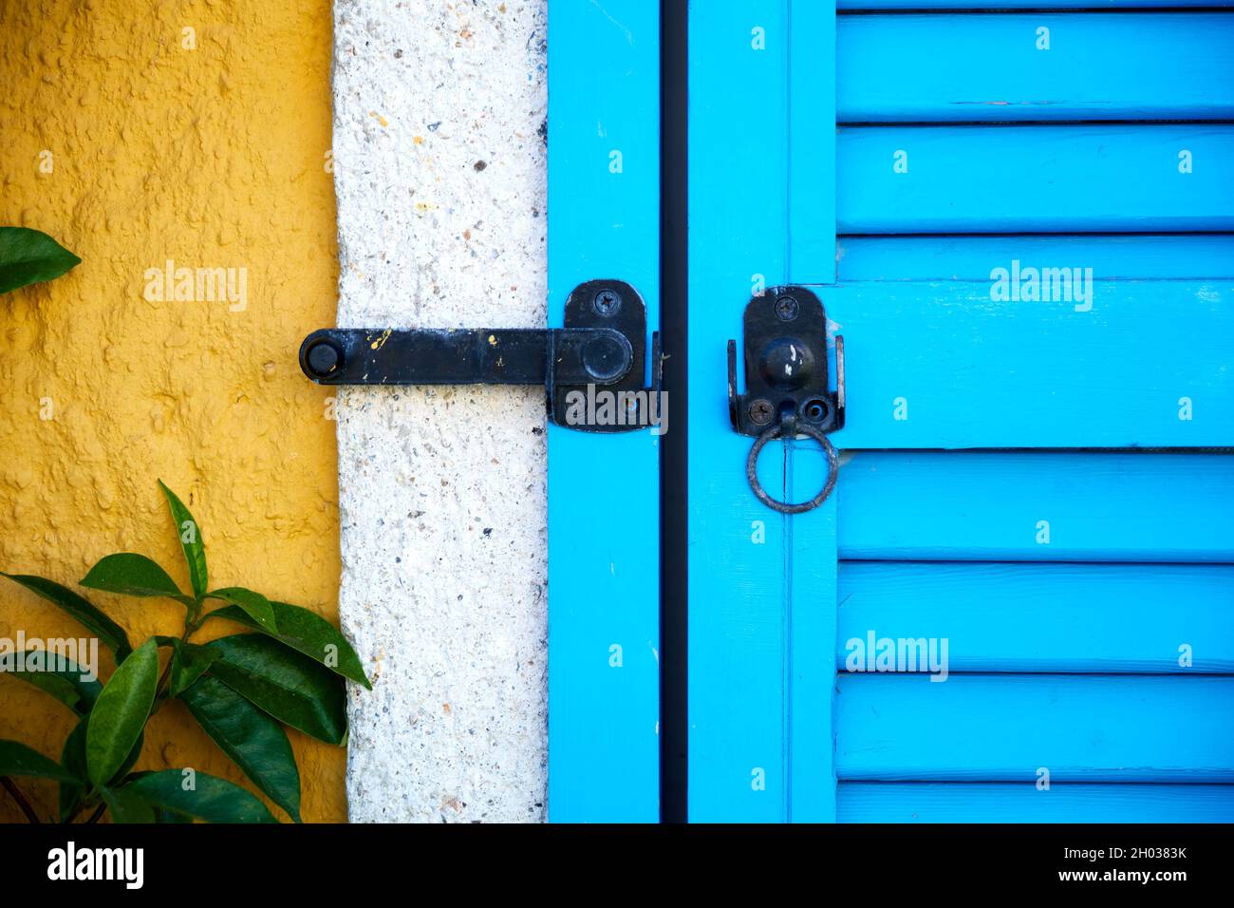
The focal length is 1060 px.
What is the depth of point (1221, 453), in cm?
43.7
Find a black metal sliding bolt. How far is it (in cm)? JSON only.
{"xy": [514, 357], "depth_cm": 43.1}
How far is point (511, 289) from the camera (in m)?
0.441
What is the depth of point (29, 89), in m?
0.451
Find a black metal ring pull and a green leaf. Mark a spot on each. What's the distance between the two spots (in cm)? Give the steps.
Black metal ring pull: pixel (780, 434), depth: about 43.5 cm
Green leaf: pixel (307, 637), depth: about 42.5 cm
Offset across the image: about 20.8 cm
Depth offset = 43.5 - 42.5 = 1.0 cm
Straight-line distance = sqrt(offset across the image^2 + depth offset^2) = sqrt(20.8^2 + 1.0^2) = 20.8 cm
